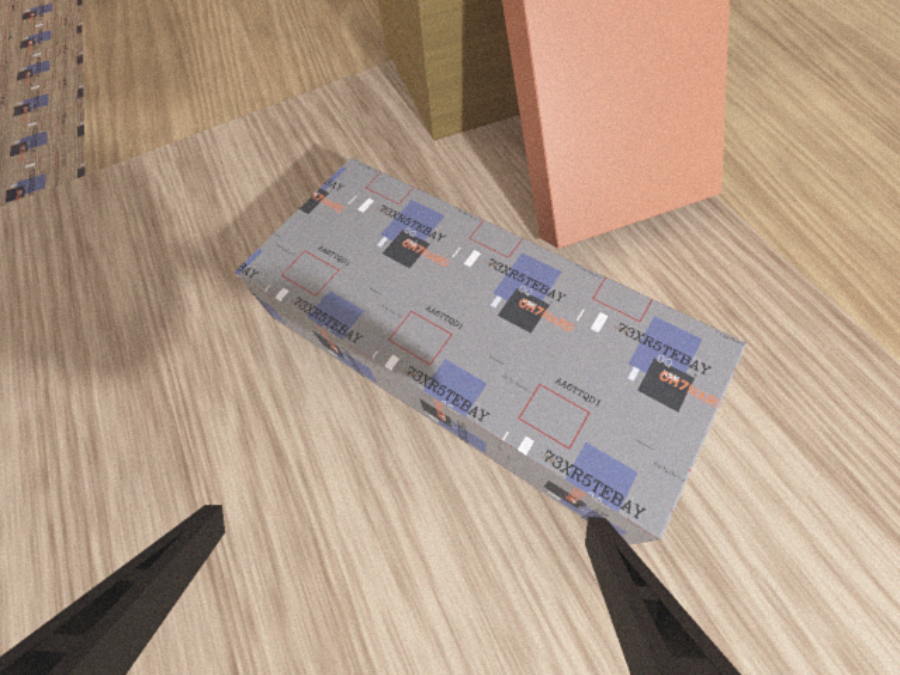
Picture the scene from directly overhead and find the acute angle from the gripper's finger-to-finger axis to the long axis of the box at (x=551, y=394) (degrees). 32
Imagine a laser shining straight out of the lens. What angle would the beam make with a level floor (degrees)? 63
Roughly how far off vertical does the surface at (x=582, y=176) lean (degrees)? 35
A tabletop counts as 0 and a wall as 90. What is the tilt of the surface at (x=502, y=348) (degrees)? 0
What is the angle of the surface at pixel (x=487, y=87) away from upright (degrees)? 0
